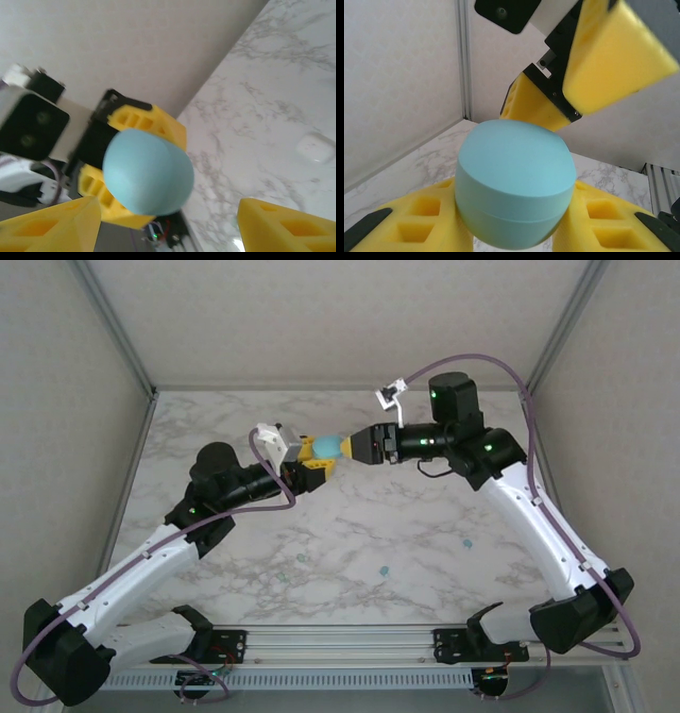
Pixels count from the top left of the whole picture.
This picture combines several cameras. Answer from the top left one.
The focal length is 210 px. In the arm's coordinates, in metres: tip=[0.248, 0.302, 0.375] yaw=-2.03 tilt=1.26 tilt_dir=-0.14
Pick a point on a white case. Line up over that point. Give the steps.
White case: pixel (315, 147)
Going straight down, the gripper lands at: (168, 206)
Error right in the picture ≈ 0.037 m
Error up in the picture ≈ 0.180 m
Picture right, in the arm's axes = (cos(yaw), sin(yaw)) = (cos(-2.03), sin(-2.03)) = (-0.443, -0.896)
Picture up, in the arm's axes = (-sin(yaw), cos(yaw)) = (0.896, -0.443)
Move = error right × picture right + error up × picture up = 0.037 × (-0.443, -0.896) + 0.180 × (0.896, -0.443) = (0.145, -0.113) m
New position = tip + move = (0.248, 0.302) + (0.145, -0.113) = (0.393, 0.189) m
Length of the move = √(0.145² + (-0.113)²) = 0.184 m
Lined up already (within 0.02 m)? 0.184 ≥ 0.02, so no
